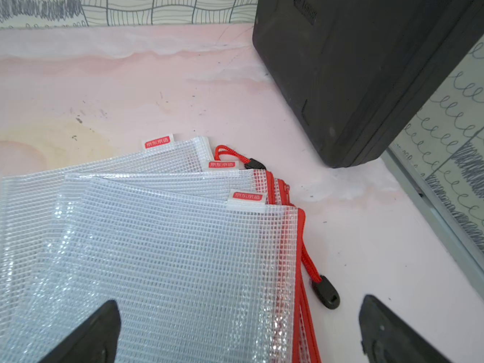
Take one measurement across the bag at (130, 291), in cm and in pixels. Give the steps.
Physical size: about 17.9 cm
Edge pixels: (33, 284), (293, 305)
Size in the image = sqrt((293 - 33)^2 + (305 - 284)^2) = 261 px
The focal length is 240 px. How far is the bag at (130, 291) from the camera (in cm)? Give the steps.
Depth = focal length * physical size / size in the image = 240 * 17.9 / 261 = 16.5 cm
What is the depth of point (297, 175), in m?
0.25
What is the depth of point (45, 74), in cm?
29.9
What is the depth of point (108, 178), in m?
0.22
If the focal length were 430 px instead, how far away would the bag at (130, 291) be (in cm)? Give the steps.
Depth = focal length * physical size / size in the image = 430 * 17.9 / 261 = 29.5 cm
